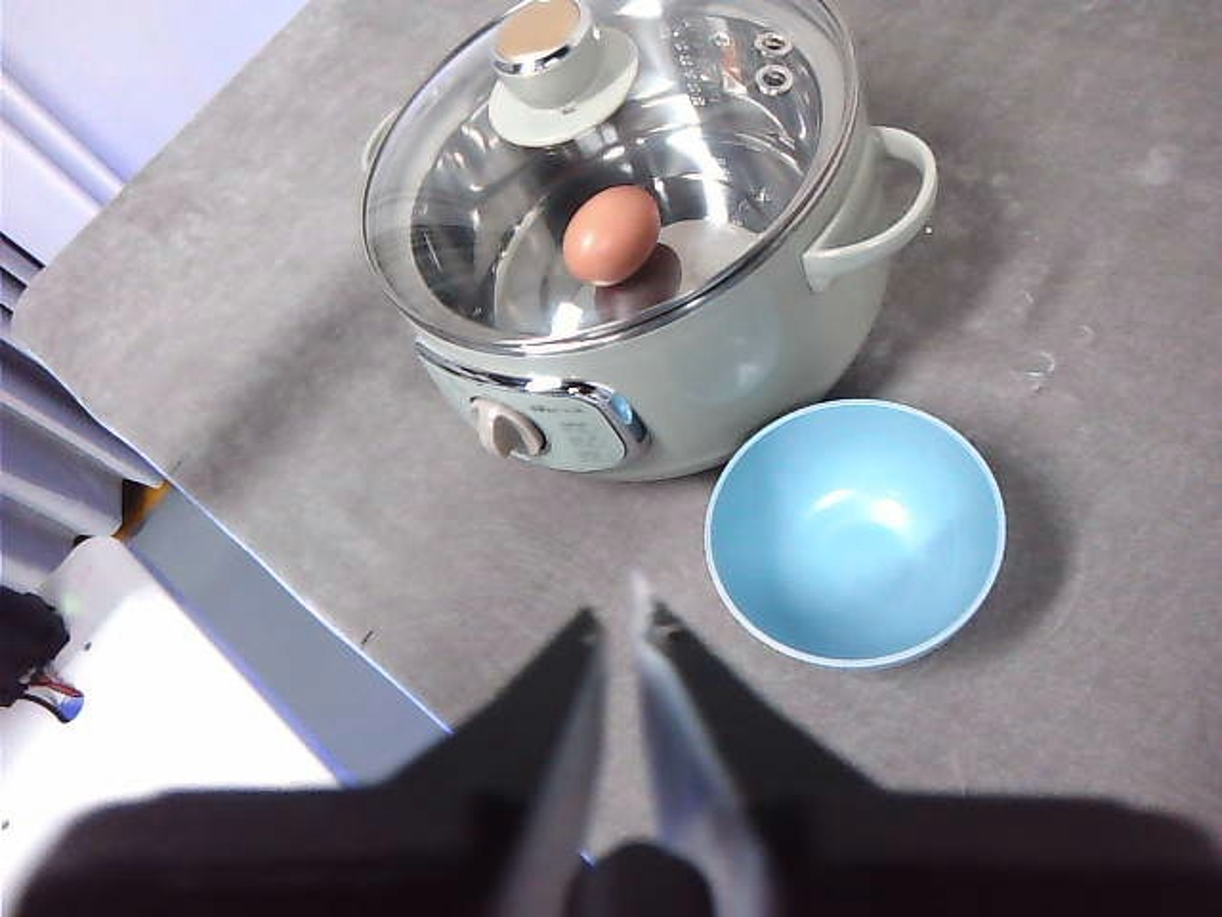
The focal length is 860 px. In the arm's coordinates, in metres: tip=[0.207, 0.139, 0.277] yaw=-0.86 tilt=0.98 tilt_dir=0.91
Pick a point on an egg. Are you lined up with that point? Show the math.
Egg: pixel (613, 230)
Where the gripper would land if lowered straight down: (808, 870)
Offset right in the image ≈ -0.056 m
Offset up in the image ≈ 0.283 m
Image right, in the arm's axes = (cos(yaw), sin(yaw)) = (cos(-0.86), sin(-0.86)) = (0.652, -0.758)
Image up, in the arm's axes = (-sin(yaw), cos(yaw)) = (0.758, 0.652)
Move = offset right × image right + offset up × image up = -0.056 × (0.652, -0.758) + 0.283 × (0.758, 0.652) = (0.178, 0.227) m
Target = tip + move = (0.207, 0.139) + (0.178, 0.227) = (0.385, 0.366) m
Length of the move = √(0.178² + 0.227²) = 0.288 m
Lined up (within 0.02 m)? 0.288 ≥ 0.02, so no
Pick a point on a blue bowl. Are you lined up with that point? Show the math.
Blue bowl: pixel (854, 526)
Where the gripper would land if lowered straight down: (808, 870)
Offset right in the image ≈ 0.039 m
Offset up in the image ≈ 0.140 m
Image right, in the arm's axes = (cos(yaw), sin(yaw)) = (cos(-0.86), sin(-0.86)) = (0.652, -0.758)
Image up, in the arm's axes = (-sin(yaw), cos(yaw)) = (0.758, 0.652)
Move = offset right × image right + offset up × image up = 0.039 × (0.652, -0.758) + 0.140 × (0.758, 0.652) = (0.132, 0.062) m
Target = tip + move = (0.207, 0.139) + (0.132, 0.062) = (0.339, 0.201) m
Length of the move = √(0.132² + 0.062²) = 0.146 m
Lined up (within 0.02 m)? 0.146 ≥ 0.02, so no
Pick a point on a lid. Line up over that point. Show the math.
Lid: pixel (728, 123)
Where the gripper would land if lowered straight down: (808, 870)
Offset right in the image ≈ 0.007 m (measured parallel to the ground, though from here the point appears left of the landing spot)
Offset up in the image ≈ 0.347 m
Image right, in the arm's axes = (cos(yaw), sin(yaw)) = (cos(-0.86), sin(-0.86)) = (0.652, -0.758)
Image up, in the arm's axes = (-sin(yaw), cos(yaw)) = (0.758, 0.652)
Move = offset right × image right + offset up × image up = 0.007 × (0.652, -0.758) + 0.347 × (0.758, 0.652) = (0.268, 0.221) m
Target = tip + move = (0.207, 0.139) + (0.268, 0.221) = (0.475, 0.360) m
Length of the move = √(0.268² + 0.221²) = 0.347 m
Already lined up (within 0.02 m)? 0.347 ≥ 0.02, so no
